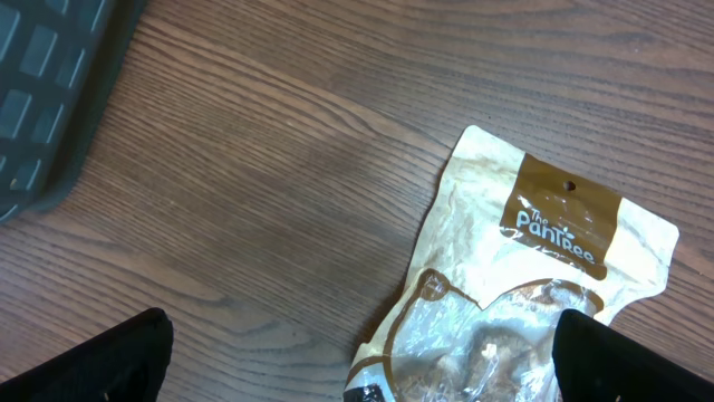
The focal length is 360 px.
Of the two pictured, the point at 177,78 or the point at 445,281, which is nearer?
the point at 445,281

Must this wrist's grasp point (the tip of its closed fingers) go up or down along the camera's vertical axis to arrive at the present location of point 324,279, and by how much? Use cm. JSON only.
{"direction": "down", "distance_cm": 2.1}

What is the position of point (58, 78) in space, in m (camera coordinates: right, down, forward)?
(-0.173, -0.072, 0.208)

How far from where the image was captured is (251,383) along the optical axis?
257mm

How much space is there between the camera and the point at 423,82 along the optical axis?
25.3cm

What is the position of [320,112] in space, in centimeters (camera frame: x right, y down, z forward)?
(-2.6, -6.4, 25.6)

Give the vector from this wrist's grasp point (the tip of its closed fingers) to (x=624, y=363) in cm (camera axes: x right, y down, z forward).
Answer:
(5.2, -0.3, -2.7)

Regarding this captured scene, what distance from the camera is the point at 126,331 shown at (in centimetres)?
7.7

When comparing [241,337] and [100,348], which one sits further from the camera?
[241,337]

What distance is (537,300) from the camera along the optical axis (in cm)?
22.5

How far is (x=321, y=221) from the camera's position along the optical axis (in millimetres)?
255

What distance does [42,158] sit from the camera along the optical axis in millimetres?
222

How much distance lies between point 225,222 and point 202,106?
0.086 meters

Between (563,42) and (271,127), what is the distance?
0.212m

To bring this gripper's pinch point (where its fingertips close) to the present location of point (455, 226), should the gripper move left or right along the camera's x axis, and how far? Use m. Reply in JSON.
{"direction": "right", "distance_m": 0.063}

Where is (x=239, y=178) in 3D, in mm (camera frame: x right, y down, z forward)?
(-85, -17, 259)

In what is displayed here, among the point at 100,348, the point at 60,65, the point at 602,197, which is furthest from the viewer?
the point at 602,197

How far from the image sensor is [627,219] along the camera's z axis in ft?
0.769

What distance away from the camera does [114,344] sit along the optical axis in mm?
72

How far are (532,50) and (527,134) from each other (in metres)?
0.058

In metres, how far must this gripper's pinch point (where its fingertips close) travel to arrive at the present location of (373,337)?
0.151

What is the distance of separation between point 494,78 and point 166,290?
0.911ft

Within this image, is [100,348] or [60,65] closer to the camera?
[100,348]

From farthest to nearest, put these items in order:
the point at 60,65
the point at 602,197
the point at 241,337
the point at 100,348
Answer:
the point at 241,337 > the point at 602,197 > the point at 60,65 > the point at 100,348

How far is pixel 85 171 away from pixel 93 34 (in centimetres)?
10.2

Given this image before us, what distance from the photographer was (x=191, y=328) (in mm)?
260

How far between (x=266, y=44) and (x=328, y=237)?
0.477ft
